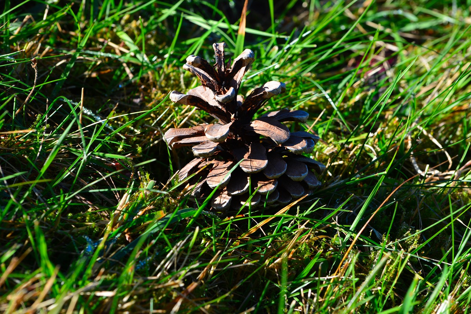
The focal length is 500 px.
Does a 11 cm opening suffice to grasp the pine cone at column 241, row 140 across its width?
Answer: yes
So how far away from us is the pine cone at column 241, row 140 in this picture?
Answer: The depth is 21.6 cm.
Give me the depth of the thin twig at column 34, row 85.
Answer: 21.3 cm.
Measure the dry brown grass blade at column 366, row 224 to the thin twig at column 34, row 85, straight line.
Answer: They're about 14.9 cm apart.
